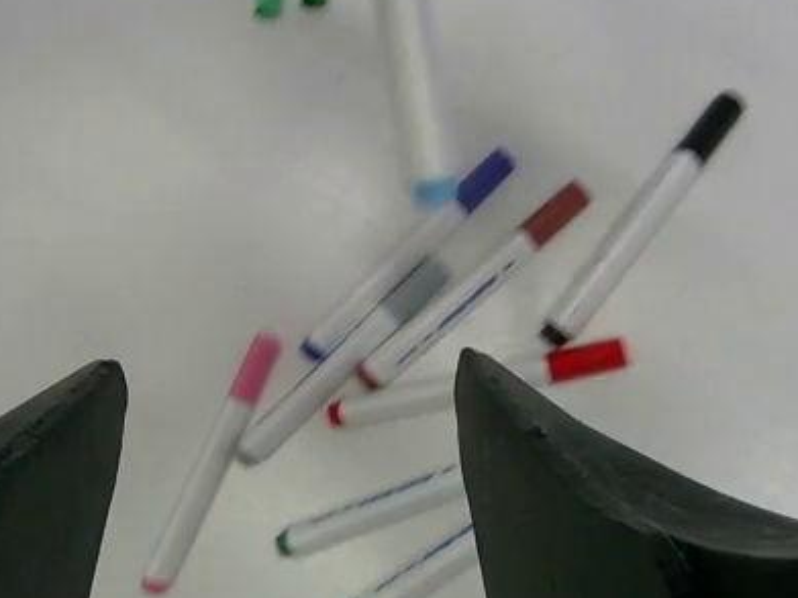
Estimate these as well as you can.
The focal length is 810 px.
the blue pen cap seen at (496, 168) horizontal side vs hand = Right.
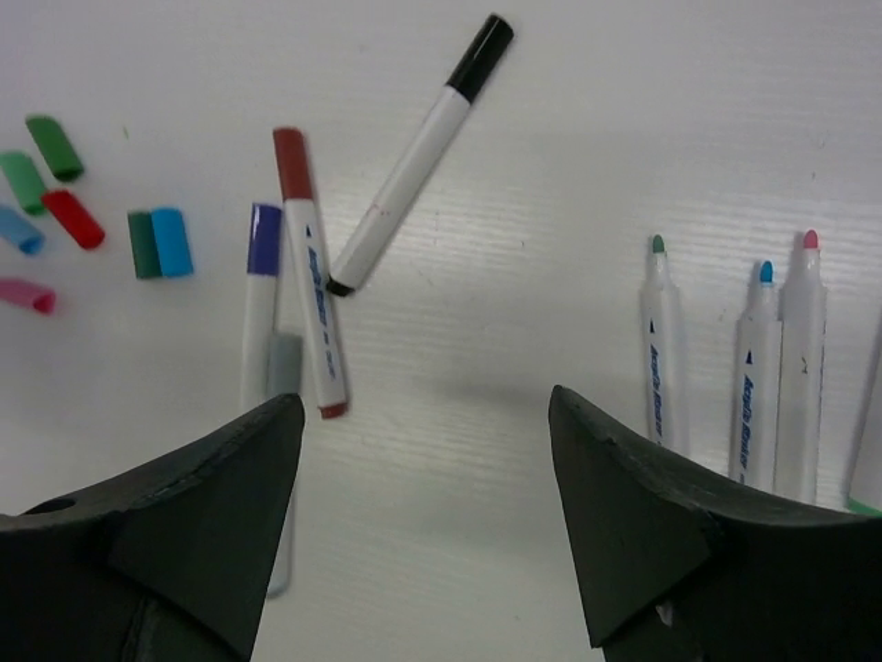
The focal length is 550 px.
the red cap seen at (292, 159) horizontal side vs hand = Left.
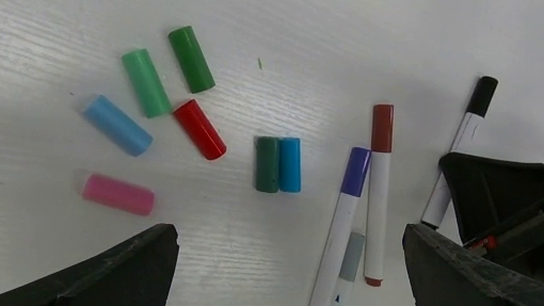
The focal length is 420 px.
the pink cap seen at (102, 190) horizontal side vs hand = Left.
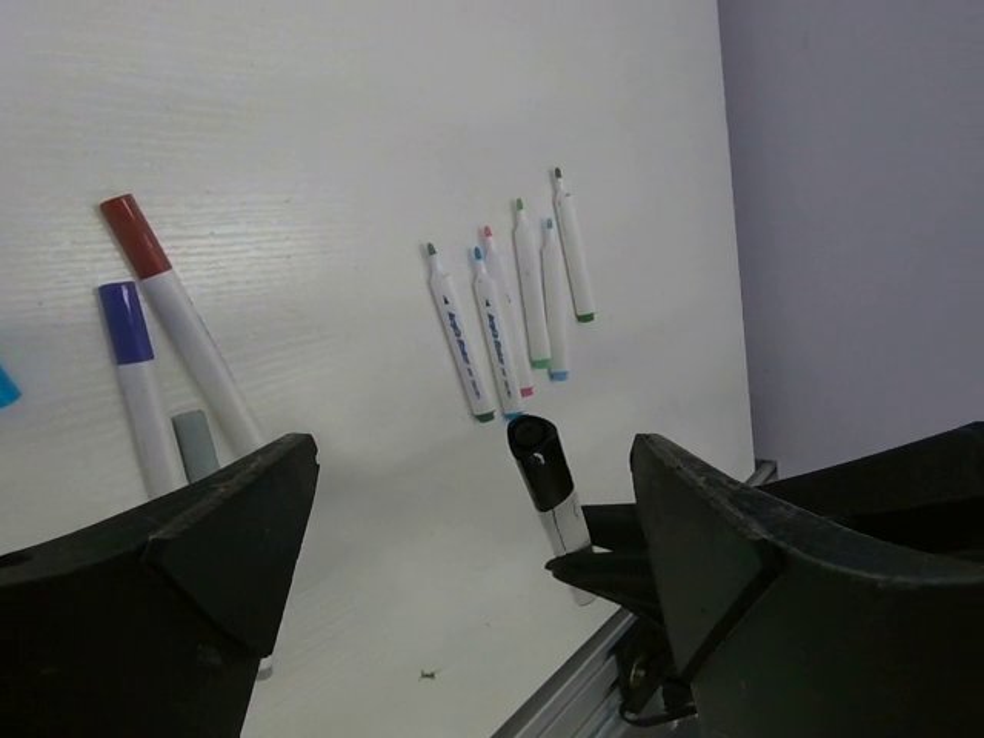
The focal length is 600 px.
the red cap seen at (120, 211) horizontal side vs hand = Left.
